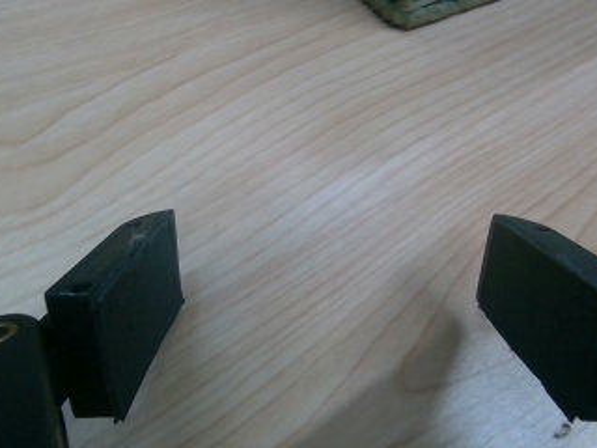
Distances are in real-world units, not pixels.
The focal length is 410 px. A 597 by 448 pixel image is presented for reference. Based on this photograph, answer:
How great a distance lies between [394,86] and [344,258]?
7.3 cm

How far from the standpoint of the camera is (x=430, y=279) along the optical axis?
0.363ft

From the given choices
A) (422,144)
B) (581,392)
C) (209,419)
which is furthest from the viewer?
(422,144)

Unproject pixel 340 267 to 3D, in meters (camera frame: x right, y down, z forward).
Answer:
(0.011, 0.012, 0.111)

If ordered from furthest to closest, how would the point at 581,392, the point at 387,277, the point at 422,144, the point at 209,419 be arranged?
the point at 422,144
the point at 387,277
the point at 209,419
the point at 581,392

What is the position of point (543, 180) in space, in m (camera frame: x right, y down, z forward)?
(0.080, -0.014, 0.132)

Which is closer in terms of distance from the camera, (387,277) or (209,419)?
(209,419)

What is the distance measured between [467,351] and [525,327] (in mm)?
26

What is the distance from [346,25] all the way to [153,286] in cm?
13.5

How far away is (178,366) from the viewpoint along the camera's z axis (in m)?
0.10

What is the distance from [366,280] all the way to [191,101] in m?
0.08

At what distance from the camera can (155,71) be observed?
14.0 centimetres

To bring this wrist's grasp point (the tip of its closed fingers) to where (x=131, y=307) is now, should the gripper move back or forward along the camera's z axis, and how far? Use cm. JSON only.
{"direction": "back", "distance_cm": 4.4}

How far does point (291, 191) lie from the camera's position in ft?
0.40

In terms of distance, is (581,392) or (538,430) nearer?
(581,392)

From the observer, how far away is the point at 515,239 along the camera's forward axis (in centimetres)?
8.2

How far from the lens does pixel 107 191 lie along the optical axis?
116 millimetres

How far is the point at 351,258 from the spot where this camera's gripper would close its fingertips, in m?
0.007

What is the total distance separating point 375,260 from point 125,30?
4.86 inches

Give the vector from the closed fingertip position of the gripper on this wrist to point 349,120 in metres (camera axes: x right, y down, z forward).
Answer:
(0.009, -0.042, 0.026)

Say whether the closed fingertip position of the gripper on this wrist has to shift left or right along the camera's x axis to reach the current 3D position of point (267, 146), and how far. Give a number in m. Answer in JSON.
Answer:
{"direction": "left", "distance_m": 0.018}

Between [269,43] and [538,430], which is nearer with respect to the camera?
[538,430]

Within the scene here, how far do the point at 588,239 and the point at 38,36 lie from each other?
0.647ft

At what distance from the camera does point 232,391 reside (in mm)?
93

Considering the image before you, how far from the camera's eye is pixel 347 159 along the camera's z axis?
130 millimetres

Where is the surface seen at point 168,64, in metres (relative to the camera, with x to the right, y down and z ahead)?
(-0.046, -0.057, 0.143)

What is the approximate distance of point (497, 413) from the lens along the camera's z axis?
0.10 metres
